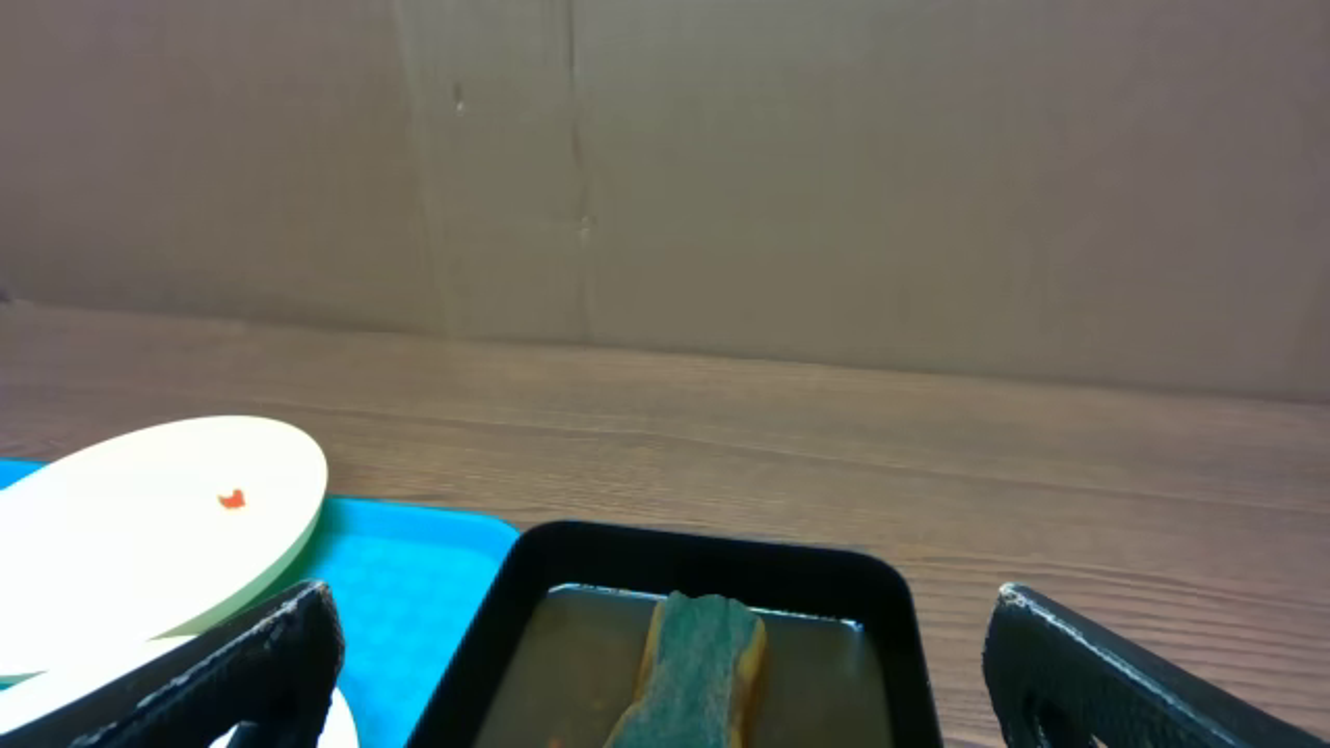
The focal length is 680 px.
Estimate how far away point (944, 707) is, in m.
0.295
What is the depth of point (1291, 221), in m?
0.491
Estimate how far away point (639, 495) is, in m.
0.436
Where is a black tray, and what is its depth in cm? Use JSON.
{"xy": [838, 589], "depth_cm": 32.8}
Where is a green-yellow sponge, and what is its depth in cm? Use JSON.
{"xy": [690, 707], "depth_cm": 26.6}
